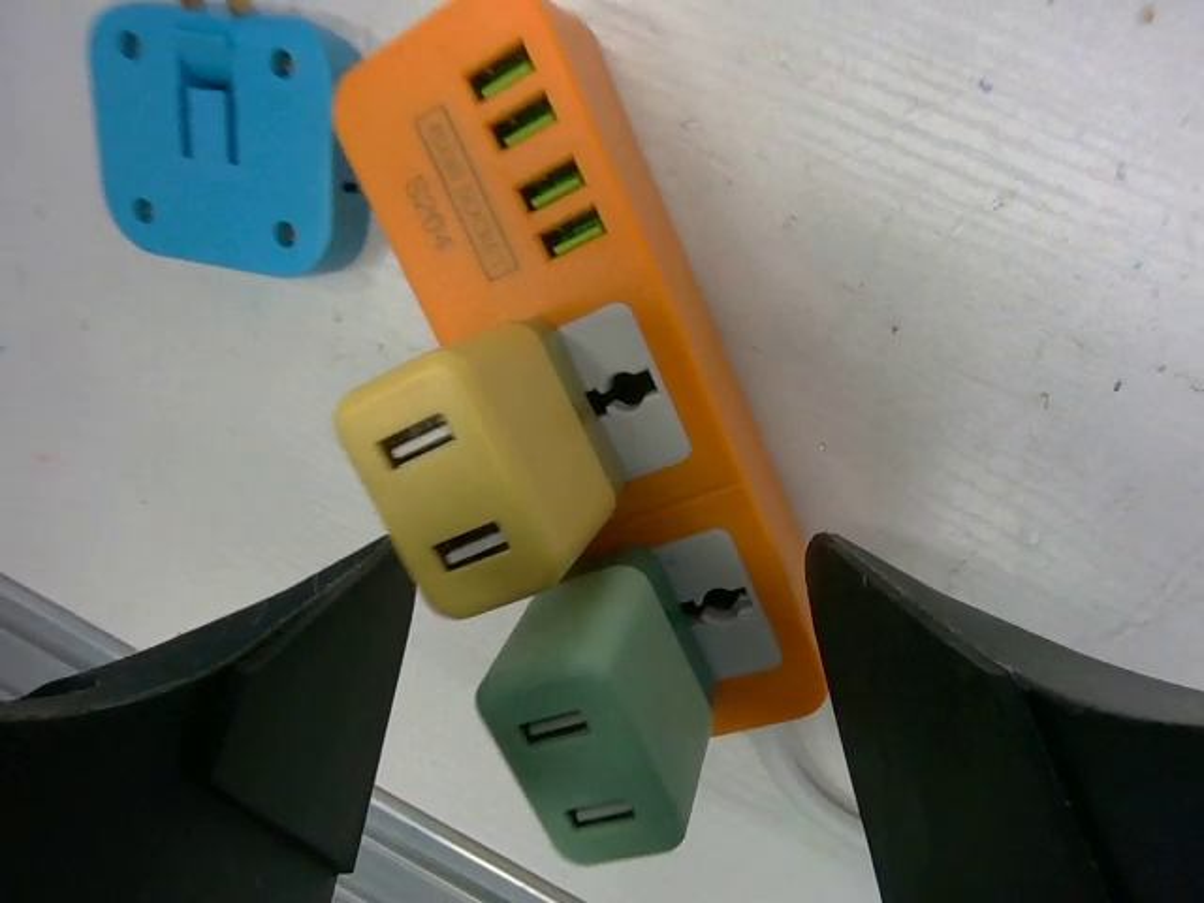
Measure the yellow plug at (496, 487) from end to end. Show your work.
Physical span ≈ 3.9 cm
Opposite edges: (431, 353), (546, 588)
Apparent span = √((546 - 431)² + (588 - 353)²) = 262 px
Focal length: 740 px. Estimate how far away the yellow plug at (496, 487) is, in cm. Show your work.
Distance from the camera = focal length · physical span / apparent span = 740 · 3.9 / 262 = 11.0 cm
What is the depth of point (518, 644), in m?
0.128
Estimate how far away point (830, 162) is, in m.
0.152
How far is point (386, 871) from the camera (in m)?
0.253
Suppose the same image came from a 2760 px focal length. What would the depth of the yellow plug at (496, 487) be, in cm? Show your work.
Distance from the camera = focal length · physical span / apparent span = 2760 · 3.9 / 262 = 41.1 cm
